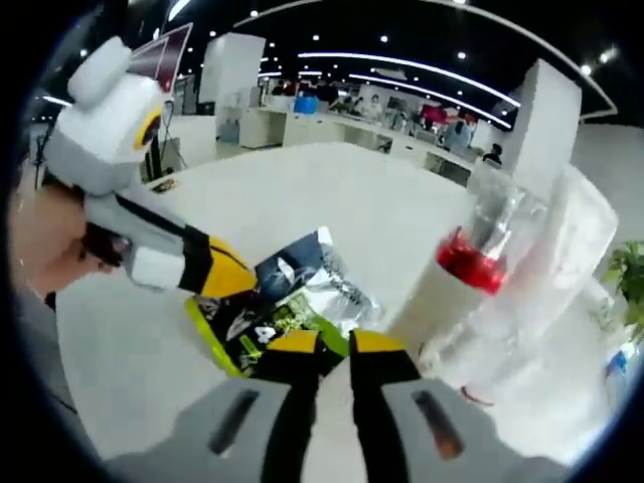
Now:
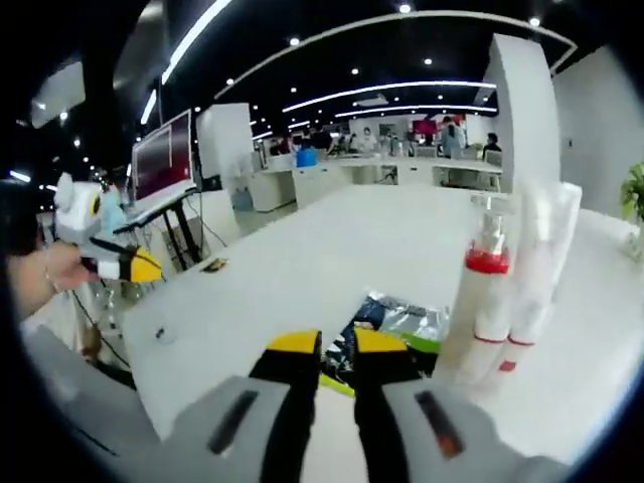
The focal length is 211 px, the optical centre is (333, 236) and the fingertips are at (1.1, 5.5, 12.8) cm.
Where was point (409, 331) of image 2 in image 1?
[333, 319]
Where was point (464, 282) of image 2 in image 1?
[429, 281]
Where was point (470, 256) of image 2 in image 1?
[449, 245]
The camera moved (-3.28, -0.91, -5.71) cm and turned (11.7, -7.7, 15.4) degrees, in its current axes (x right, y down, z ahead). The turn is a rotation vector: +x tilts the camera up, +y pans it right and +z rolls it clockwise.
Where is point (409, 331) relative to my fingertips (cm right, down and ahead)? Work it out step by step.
Match in image 1: (333, 319)
Lens distortion: too large to triangulate
Depth by eye ≈ 22.1 cm
Right of the camera ≈ 8.9 cm
Down from the camera ≈ 11.3 cm
Offset = (right, down, depth) - fingertips = (8.9, 11.3, 22.1) - (1.1, 5.5, 12.8) = (7.8, 5.8, 9.3) cm
Between the fingers? no
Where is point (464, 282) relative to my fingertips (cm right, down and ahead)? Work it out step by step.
Match in image 1: (429, 281)
Lens distortion: too large to triangulate
Depth by eye ≈ 14.0 cm
Right of the camera ≈ 10.2 cm
Down from the camera ≈ 3.6 cm
Offset = (right, down, depth) - fingertips = (10.2, 3.6, 14.0) - (1.1, 5.5, 12.8) = (9.1, -1.9, 1.2) cm
Between the fingers? no
